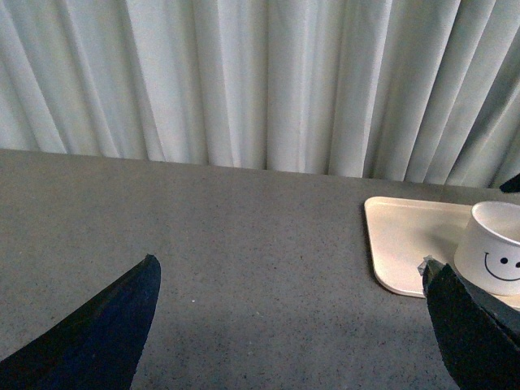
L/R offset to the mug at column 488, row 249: 25.2 cm right
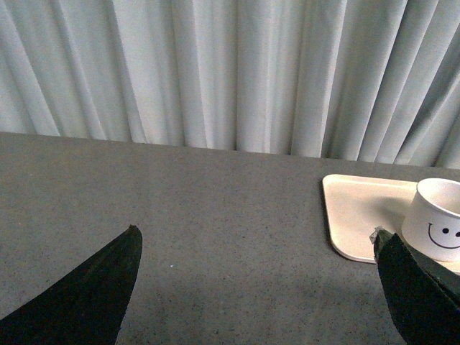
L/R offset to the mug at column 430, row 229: 25.3 cm right
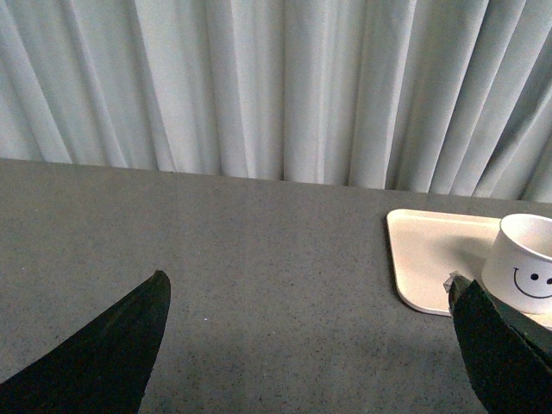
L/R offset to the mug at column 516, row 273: 25.3 cm right
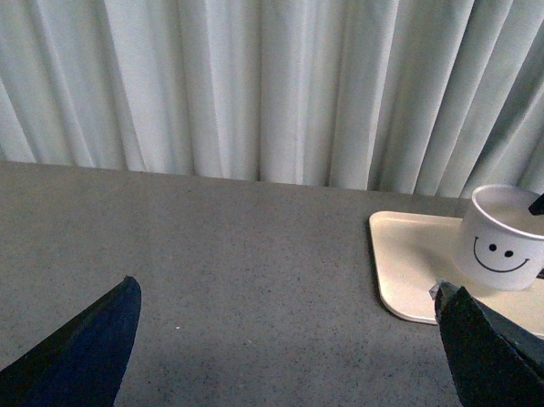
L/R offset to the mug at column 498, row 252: 24.4 cm right
